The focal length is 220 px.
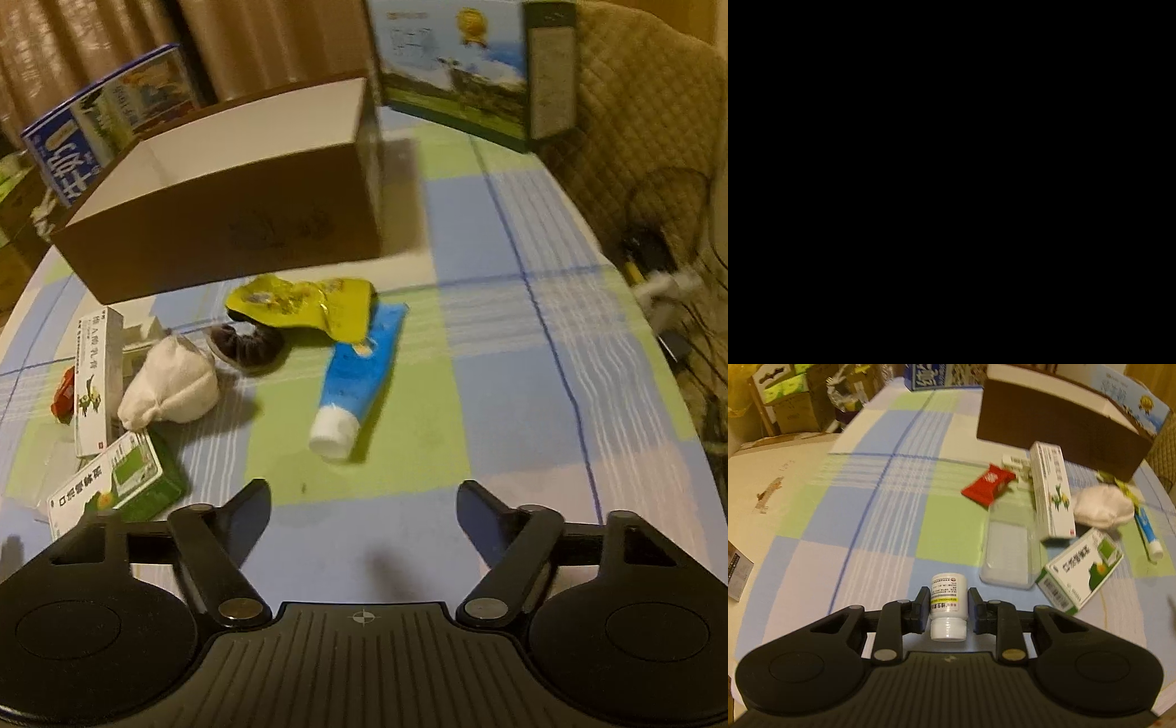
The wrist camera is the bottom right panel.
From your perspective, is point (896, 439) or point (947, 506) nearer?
point (947, 506)

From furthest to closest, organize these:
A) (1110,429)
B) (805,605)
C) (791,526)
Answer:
(1110,429), (791,526), (805,605)

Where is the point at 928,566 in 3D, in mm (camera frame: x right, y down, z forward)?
(-24, 20, 221)

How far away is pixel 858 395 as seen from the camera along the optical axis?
81.7 centimetres

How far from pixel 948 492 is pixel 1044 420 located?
8.07 inches

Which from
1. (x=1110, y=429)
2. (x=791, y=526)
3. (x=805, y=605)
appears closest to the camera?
(x=805, y=605)

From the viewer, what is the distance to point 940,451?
32.4cm

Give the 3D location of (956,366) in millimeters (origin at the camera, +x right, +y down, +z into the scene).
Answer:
(12, -469, 431)

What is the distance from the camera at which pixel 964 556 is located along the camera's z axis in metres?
0.23

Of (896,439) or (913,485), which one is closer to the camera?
(913,485)

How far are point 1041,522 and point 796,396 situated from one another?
1.15 m

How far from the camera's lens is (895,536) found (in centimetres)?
23.7

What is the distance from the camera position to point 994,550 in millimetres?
236

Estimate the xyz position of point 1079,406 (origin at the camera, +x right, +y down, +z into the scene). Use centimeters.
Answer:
(20.2, -21.6, 24.8)

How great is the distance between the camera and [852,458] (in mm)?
305

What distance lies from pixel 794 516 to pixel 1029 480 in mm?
333

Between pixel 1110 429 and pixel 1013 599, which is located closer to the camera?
pixel 1013 599

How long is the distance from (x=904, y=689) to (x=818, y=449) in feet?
3.31

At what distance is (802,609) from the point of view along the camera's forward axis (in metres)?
0.18

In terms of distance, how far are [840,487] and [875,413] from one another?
0.23 meters

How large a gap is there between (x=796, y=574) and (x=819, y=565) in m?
0.03

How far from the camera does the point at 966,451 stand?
12.97 inches

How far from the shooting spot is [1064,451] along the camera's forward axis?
33.0 cm
